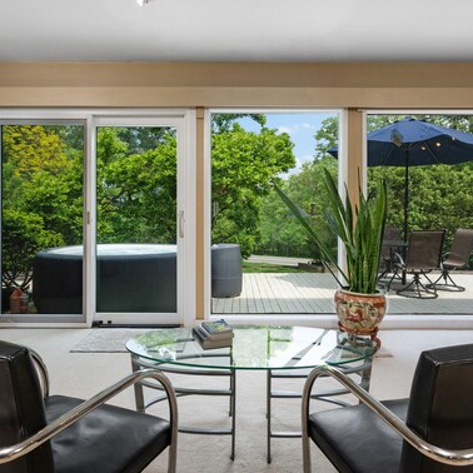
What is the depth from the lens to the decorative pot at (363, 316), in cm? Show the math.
Edge pixels: (377, 292), (378, 344)
Actual size across the view ~ 29.7 cm
Apparent size = sqrt((378 - 377)**2 + (344 - 292)**2) = 52 px
Focal length ~ 430 px
Distance from the camera = focal length * actual size / apparent size = 430 * 29.7 / 52 = 245.6 cm
